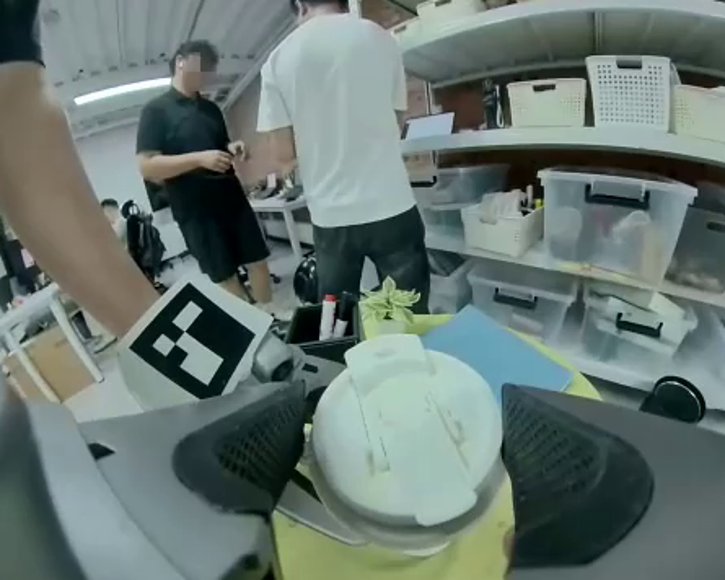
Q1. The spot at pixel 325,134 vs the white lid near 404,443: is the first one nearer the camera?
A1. no

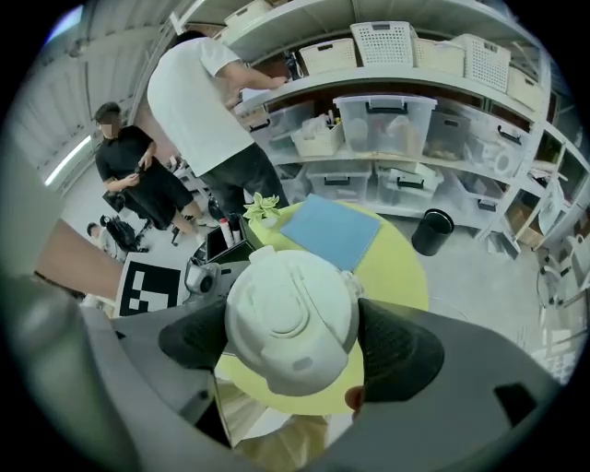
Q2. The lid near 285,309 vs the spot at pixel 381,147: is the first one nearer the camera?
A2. yes

